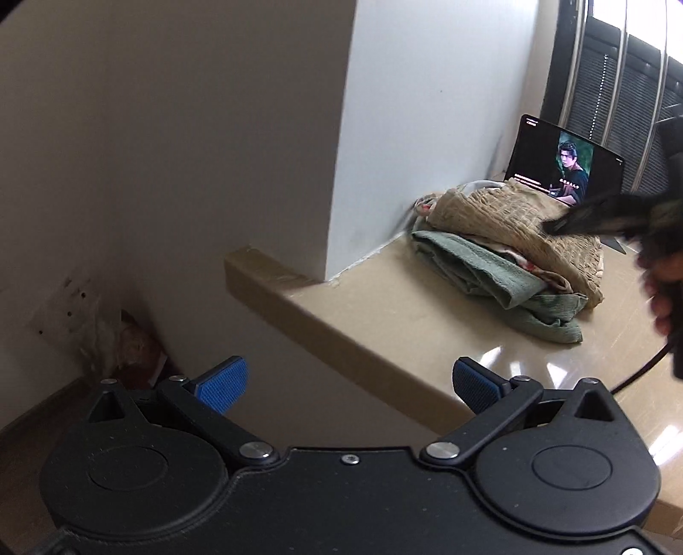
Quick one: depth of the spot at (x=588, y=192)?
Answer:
It's roughly 55.4 cm from the lens.
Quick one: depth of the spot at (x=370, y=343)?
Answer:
It's roughly 21.5 cm from the lens.
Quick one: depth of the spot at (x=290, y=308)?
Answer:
It's roughly 24.5 cm from the lens.
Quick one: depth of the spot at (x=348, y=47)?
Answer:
It's roughly 15.6 cm from the lens.
